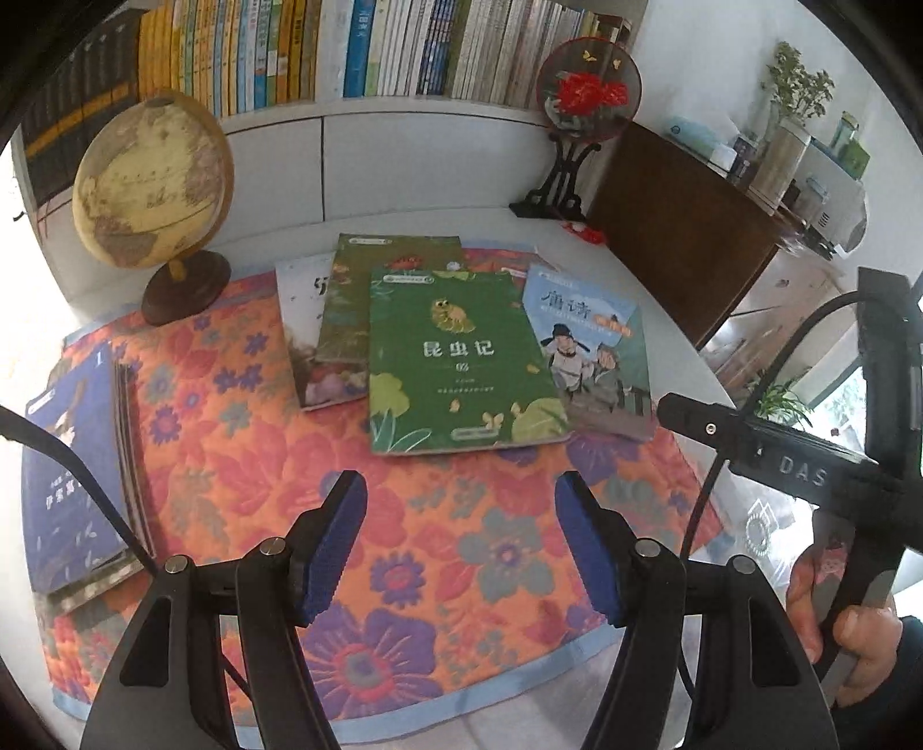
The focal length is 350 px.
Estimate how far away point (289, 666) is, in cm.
4.0
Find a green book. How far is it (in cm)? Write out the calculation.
Pixel: (460, 376)
Endpoints: (369, 361), (545, 357)
Size in the image = sqrt((545 - 369)**2 + (361 - 357)**2) = 176 px
True size ~ 16.4 cm
Depth = focal length * true size / size in the image = 350 * 16.4 / 176 = 32.6 cm
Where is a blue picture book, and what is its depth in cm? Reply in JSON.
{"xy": [588, 332], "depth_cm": 38.1}
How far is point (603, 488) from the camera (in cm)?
28.5
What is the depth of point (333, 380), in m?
0.296
